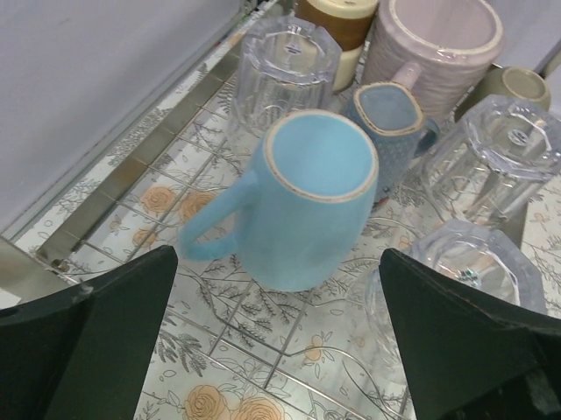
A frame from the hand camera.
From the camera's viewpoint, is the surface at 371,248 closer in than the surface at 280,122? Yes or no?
no
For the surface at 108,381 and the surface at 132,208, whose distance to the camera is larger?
the surface at 132,208
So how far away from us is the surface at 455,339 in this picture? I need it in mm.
85mm
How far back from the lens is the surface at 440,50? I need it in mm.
247mm
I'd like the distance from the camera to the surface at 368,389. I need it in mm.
259mm
